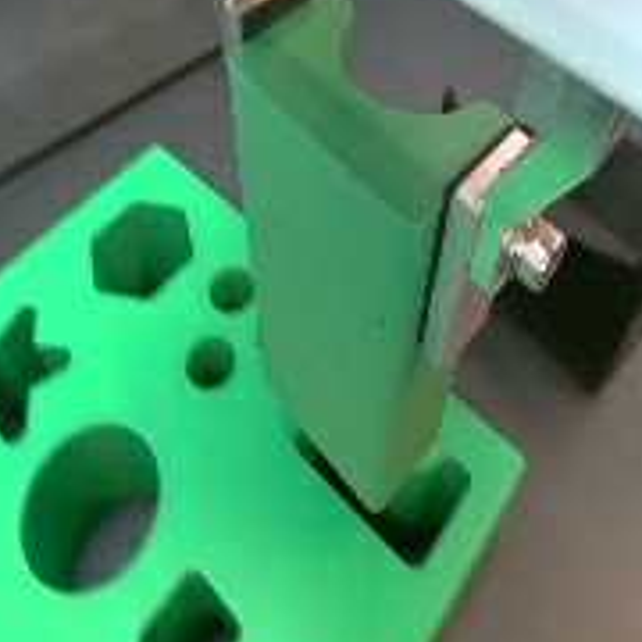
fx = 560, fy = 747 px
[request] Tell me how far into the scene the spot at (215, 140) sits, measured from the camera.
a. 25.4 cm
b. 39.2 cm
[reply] b
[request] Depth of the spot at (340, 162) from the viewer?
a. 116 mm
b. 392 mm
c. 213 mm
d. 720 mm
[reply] a
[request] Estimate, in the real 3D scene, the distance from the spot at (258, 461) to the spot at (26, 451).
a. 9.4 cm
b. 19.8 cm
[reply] a
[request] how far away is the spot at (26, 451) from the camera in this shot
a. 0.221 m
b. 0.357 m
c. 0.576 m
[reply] a
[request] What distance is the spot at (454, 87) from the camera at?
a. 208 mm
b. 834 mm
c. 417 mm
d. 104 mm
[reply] c
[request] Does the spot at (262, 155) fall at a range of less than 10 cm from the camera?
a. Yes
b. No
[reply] b
